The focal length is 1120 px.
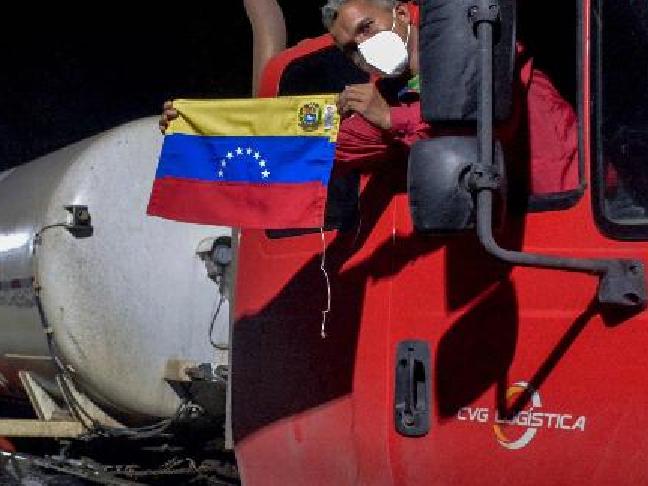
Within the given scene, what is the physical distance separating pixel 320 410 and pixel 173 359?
2.30 metres

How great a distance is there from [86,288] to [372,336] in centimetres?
271

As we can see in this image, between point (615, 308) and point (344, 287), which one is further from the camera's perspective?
point (344, 287)

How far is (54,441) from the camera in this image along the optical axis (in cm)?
666

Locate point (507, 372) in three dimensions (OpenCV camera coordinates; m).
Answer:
(0.45, 0.32, 2.82)

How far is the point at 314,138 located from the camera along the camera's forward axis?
11.1 feet

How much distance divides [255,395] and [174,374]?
1841mm

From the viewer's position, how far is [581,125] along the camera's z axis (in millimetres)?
2726

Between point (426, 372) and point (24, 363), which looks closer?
point (426, 372)

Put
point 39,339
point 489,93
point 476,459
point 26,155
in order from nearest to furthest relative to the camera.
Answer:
point 489,93 → point 476,459 → point 39,339 → point 26,155

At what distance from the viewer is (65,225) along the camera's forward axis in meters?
5.65

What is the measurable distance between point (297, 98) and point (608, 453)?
1.45 m

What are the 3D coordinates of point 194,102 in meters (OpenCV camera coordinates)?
(-0.42, -0.46, 3.64)

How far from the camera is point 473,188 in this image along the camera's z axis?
2.43 m

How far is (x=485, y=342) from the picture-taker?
290 cm

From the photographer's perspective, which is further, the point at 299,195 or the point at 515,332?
the point at 299,195

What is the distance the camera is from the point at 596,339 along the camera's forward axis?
2.63 m

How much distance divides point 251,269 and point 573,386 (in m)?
1.53

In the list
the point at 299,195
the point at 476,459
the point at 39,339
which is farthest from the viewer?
the point at 39,339

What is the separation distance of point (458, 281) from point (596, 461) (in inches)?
24.5

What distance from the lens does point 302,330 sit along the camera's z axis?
3.60 meters

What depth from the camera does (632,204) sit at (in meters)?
2.63

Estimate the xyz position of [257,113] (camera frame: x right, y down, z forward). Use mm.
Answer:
(-211, -409, 3532)
